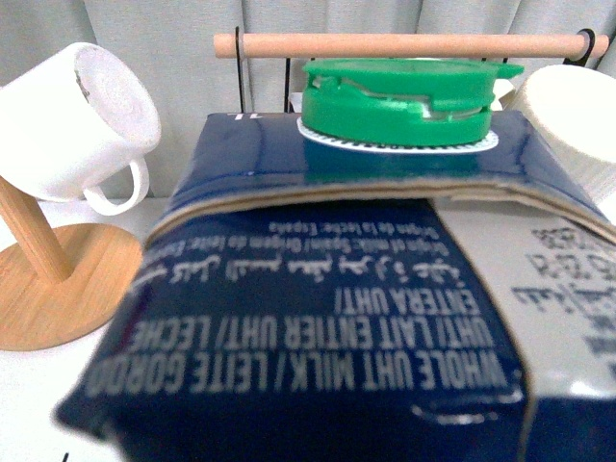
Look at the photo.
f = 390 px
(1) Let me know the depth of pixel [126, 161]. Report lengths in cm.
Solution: 21.7
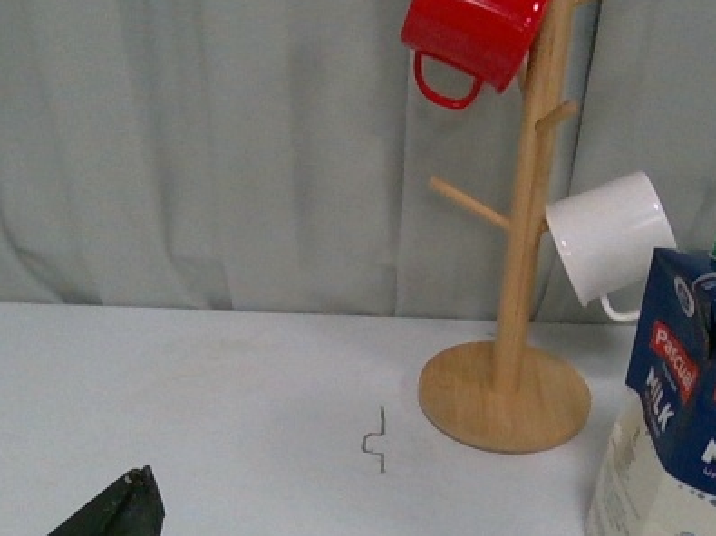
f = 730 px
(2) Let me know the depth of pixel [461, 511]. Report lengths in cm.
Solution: 43.2
